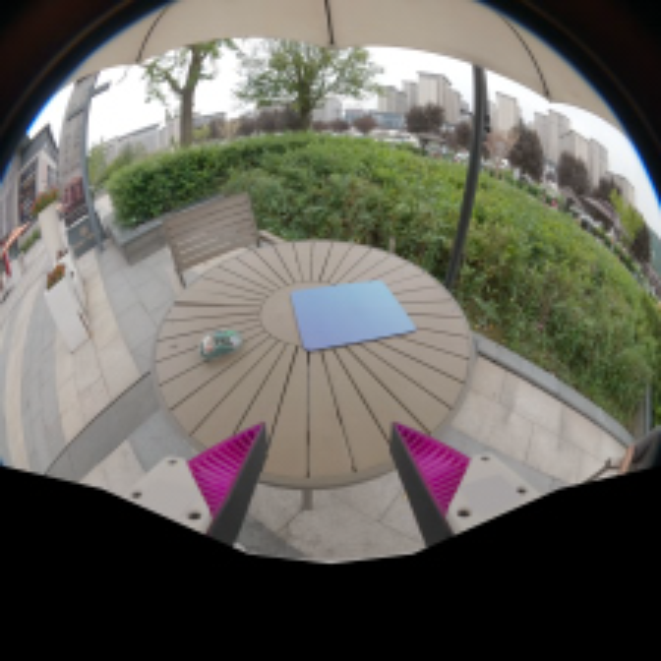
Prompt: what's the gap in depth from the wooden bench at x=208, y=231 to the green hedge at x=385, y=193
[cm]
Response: 72 cm.

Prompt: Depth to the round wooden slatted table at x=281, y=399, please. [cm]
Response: 45 cm.

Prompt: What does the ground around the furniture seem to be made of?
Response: It seems to be paved with stone or concrete slabs.

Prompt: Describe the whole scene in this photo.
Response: This is an outdoor patio with a round slatted table under a beige canopy, with a flat blue rectangular item and a small green and white item on top. A slatted seat stands behind the table, next to a thick green hedge. Trees and tall buildings can be seen in the background under a pale sky, and two gripper fingers with magenta inner parts reach in from the bottom.

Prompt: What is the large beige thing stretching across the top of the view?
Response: It looks like the underside of a patio umbrella or canopy.

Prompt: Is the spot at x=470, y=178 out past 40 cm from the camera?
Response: Yes.

